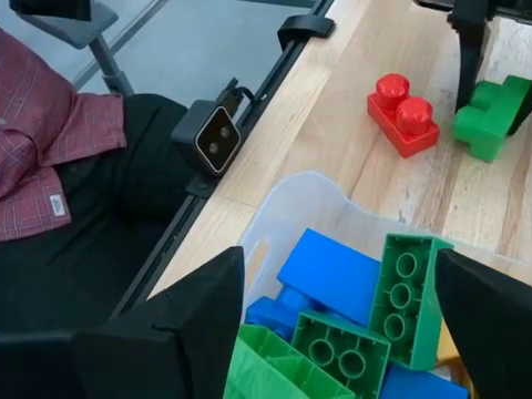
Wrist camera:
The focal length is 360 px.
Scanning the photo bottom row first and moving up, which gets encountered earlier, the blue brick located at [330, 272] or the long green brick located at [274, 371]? The long green brick.
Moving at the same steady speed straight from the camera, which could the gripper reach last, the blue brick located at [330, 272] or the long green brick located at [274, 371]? The blue brick.
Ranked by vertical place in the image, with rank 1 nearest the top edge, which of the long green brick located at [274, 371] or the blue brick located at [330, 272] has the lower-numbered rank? The blue brick.
